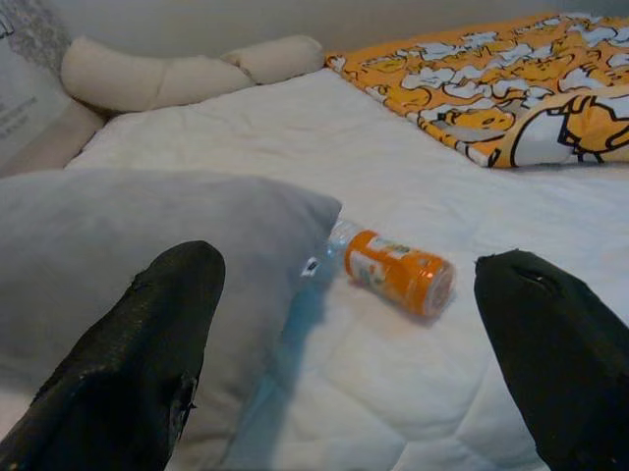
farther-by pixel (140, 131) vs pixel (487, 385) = 66 cm
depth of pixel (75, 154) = 93 cm
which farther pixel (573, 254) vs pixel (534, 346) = pixel (573, 254)
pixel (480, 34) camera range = 123 cm
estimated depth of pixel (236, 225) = 31 cm
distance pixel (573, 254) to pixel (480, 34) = 107 cm
